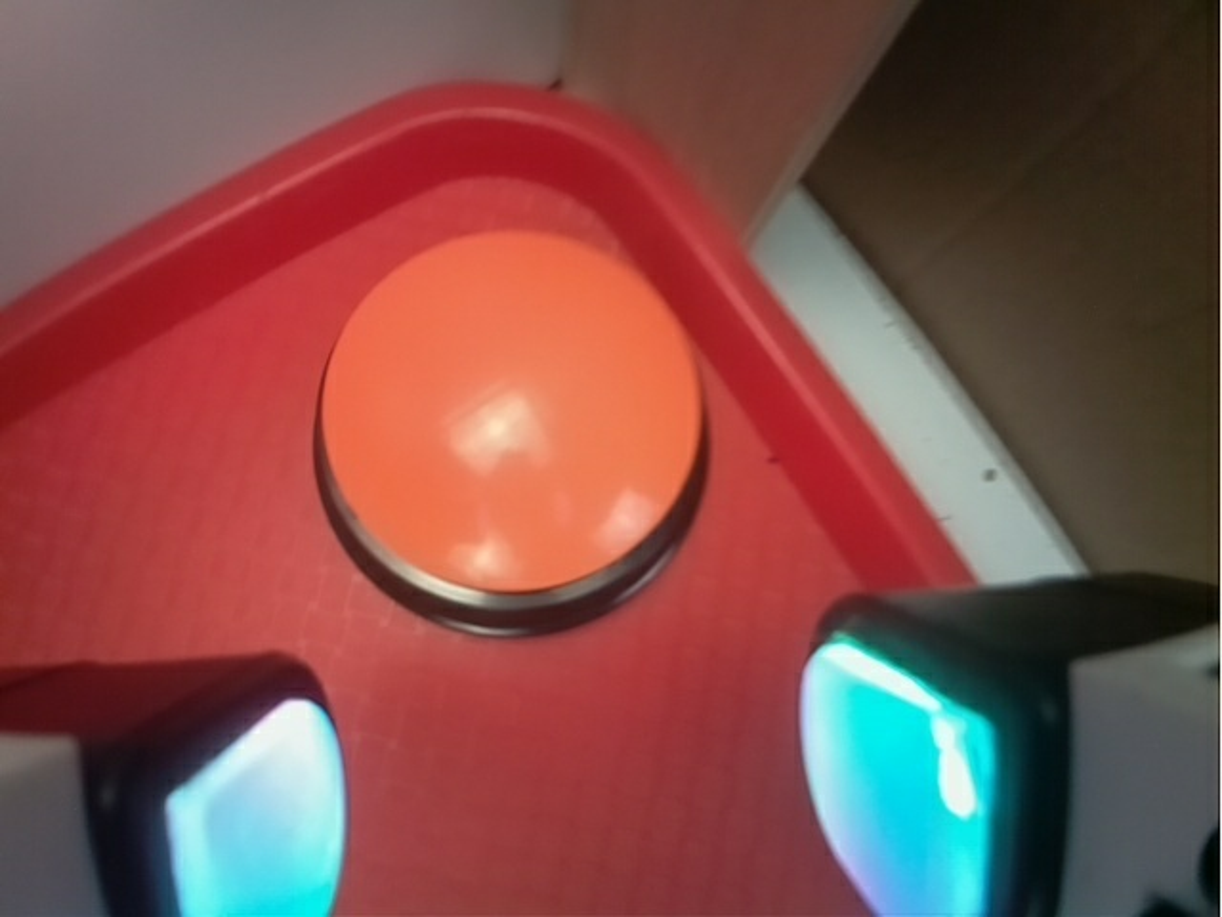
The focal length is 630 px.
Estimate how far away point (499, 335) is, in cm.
11.7
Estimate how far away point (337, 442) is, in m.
0.11
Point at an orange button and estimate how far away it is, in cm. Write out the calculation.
Location: (510, 421)
Edges: (321, 410), (701, 410)
Size in the image = 701 - 321 = 380 px
True size ≈ 7.0 cm
Distance from the camera = focal length · true size / size in the image = 630 · 7.0 / 380 = 11.6 cm
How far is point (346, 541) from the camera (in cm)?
12.6
